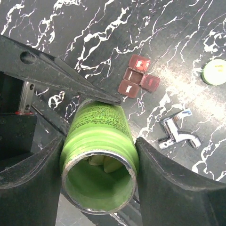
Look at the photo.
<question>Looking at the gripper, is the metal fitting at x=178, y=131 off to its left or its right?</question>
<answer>Right</answer>
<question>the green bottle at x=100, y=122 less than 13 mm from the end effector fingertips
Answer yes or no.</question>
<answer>No</answer>
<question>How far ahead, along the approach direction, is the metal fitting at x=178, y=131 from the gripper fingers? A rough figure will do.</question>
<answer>0.16 m</answer>
